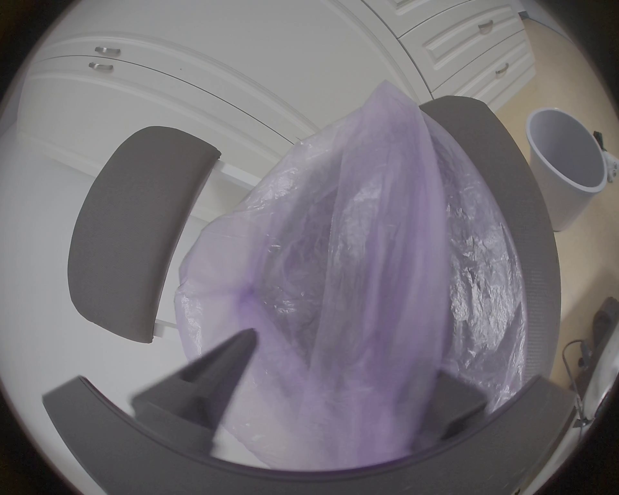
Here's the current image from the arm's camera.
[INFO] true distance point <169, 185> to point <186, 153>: 7.4 cm
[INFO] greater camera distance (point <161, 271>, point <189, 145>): point <189, 145>
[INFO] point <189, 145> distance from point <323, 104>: 32.2 cm
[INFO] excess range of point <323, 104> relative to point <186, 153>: 9.4 cm
